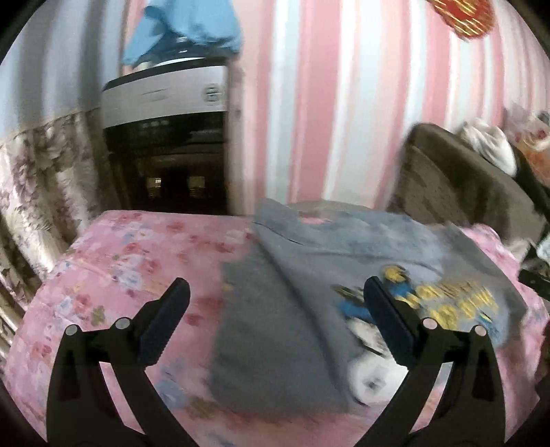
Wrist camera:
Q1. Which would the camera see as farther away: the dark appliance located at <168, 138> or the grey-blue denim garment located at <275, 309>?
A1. The more distant is the dark appliance.

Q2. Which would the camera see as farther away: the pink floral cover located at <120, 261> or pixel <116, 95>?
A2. The more distant is pixel <116, 95>.

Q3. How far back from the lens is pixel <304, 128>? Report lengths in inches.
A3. Roughly 28.0 in from the viewpoint.

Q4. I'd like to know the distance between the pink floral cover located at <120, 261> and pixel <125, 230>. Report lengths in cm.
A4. About 8.4 cm.

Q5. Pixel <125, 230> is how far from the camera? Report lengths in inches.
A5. Somewhere near 12.4 in.

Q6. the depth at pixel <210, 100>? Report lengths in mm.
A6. The depth is 378 mm.

